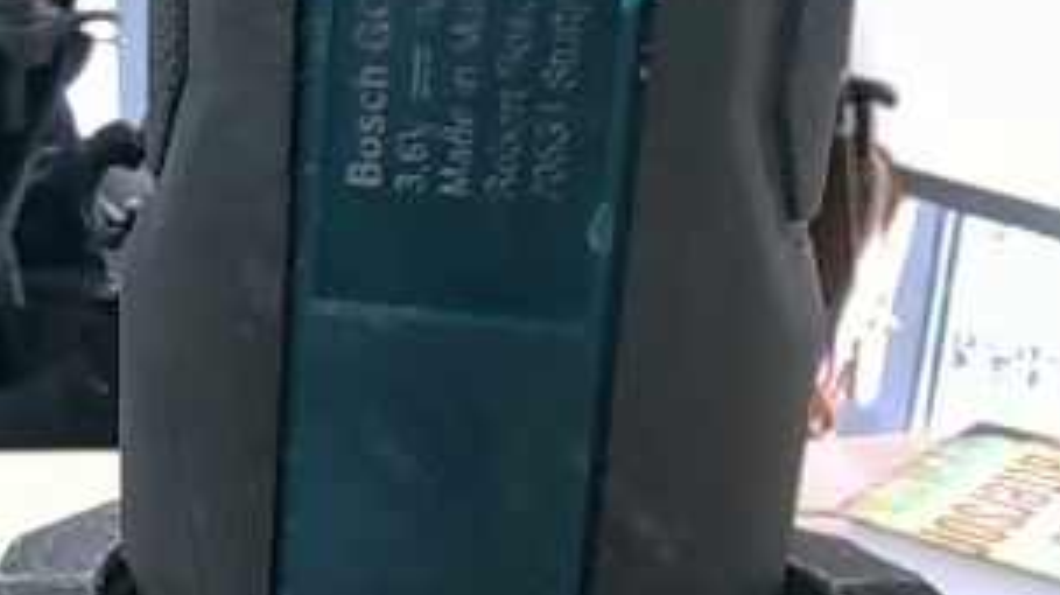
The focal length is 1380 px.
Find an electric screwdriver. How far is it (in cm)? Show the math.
Pixel: (477, 302)
Edge pixels: (124, 341), (809, 373)
Size in the image = sqrt((809 - 124)**2 + (373 - 341)**2) = 686 px
Actual size ~ 3.4 cm
Distance = focal length * actual size / size in the image = 1380 * 3.4 / 686 = 6.8 cm
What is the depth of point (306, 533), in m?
0.067
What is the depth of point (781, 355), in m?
0.067
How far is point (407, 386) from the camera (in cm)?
6.4
